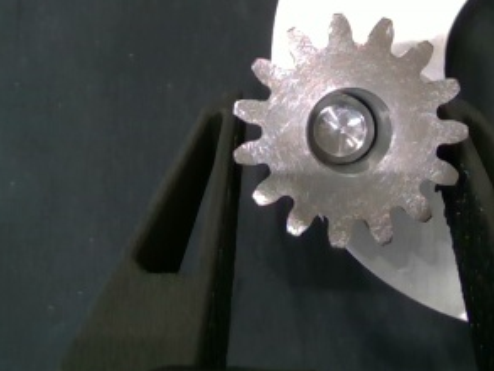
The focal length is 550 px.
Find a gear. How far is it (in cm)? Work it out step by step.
Position in the image: (353, 129)
Edges: (241, 101), (435, 151)
Apparent span = √((435 − 241)² + (151 − 101)²) = 200 px
Real span ≈ 3.7 cm
Depth = focal length × real span ÷ apparent span = 550 × 3.7 ÷ 200 = 10.2 cm
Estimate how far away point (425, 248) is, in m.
0.145
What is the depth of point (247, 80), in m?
0.148
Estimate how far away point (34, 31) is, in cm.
15.1
